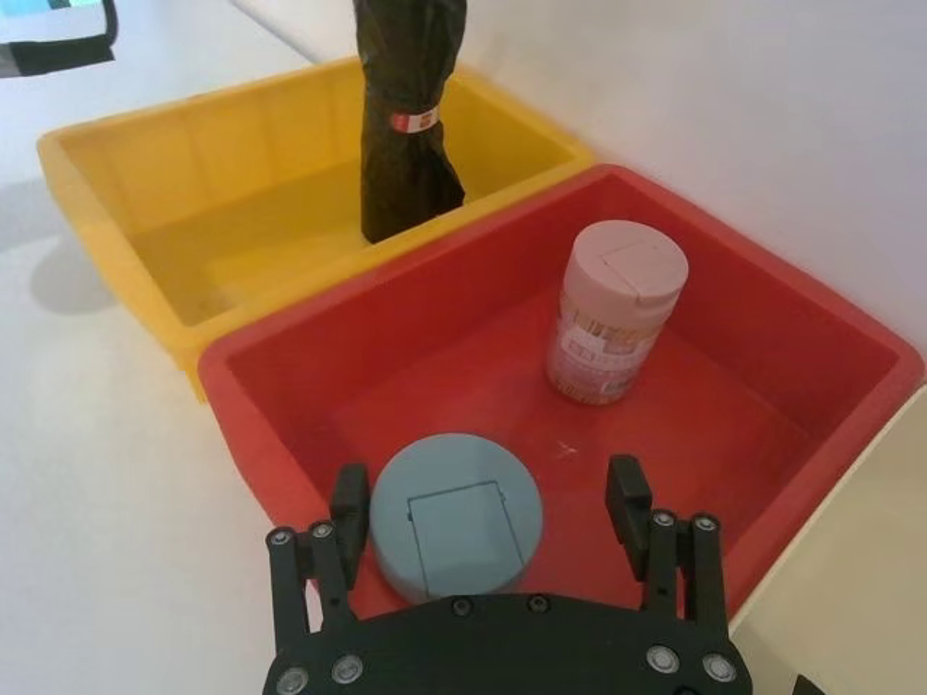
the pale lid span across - 4.6 cm
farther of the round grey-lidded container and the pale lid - the pale lid
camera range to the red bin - 19.4 cm
